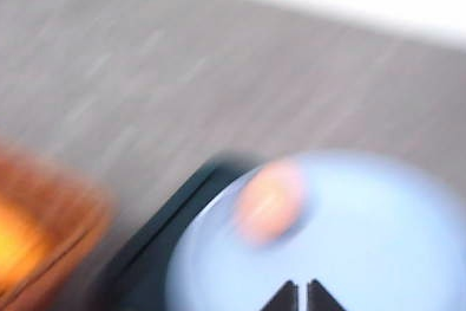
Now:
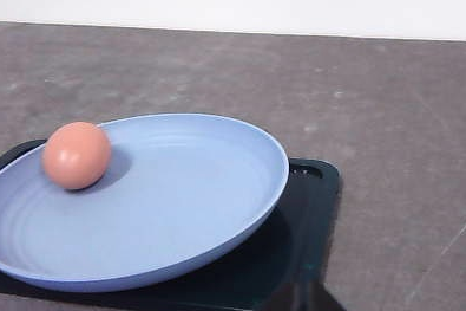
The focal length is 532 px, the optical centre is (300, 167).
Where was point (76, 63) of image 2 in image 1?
[246, 55]
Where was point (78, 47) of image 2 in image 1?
[246, 33]
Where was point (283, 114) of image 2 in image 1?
[457, 170]
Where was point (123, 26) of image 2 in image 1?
[288, 9]
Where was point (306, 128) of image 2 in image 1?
out of view
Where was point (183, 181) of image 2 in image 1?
[363, 251]
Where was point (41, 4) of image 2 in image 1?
out of view
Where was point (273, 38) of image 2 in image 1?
[442, 53]
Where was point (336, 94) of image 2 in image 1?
out of view
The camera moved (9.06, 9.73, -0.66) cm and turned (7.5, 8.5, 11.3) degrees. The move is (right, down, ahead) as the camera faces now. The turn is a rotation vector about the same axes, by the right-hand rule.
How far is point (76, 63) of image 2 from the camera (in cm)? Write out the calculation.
Match in image 1: (246, 55)
Lens distortion: small
Corrected for the turn = (246, 55) rotated by (-7.5, -8.5, -11.3) degrees = (152, 144)
Shift in y = 144 - 63 = 81 px
Pixels from centre = 144 - 167 = -23 px
Depth = (focal length * move down - pixels from centre * move ahead) / shift = (532 * 9.73 - (-23) * (-0.66)) / 81 = (5176.36 - 15.18) / 81 = 5161.18 / 81 = 63.7 cm
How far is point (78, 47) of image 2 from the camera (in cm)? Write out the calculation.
Match in image 1: (246, 33)
Lens distortion: small
Corrected for the turn = (246, 33) rotated by (-7.5, -8.5, -11.3) degrees = (148, 123)
Shift in y = 123 - 47 = 76 px
Pixels from centre = 123 - 167 = -44 px
Depth = (focal length * move down - pixels from centre * move ahead) / shift = (532 * 9.73 - (-44) * (-0.66)) / 76 = (5176.36 - 29.04) / 76 = 5147.32 / 76 = 67.7 cm
